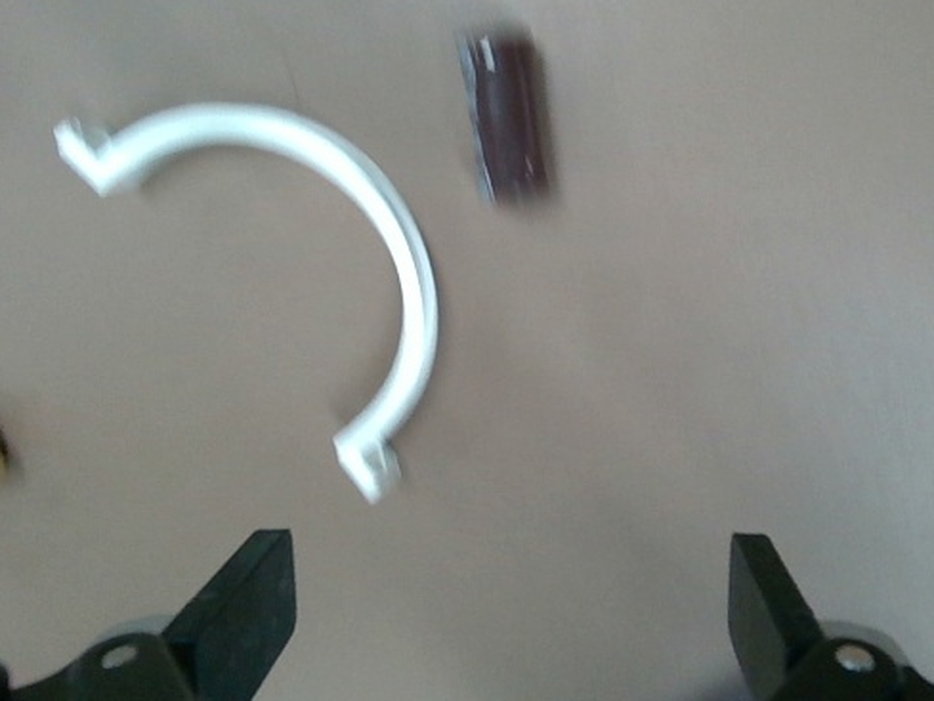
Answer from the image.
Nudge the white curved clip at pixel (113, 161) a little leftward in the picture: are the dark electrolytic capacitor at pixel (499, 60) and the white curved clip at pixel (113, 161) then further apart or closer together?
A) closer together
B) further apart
B) further apart

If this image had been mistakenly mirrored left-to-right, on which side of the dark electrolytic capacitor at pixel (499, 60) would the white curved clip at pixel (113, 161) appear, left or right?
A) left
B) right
B) right

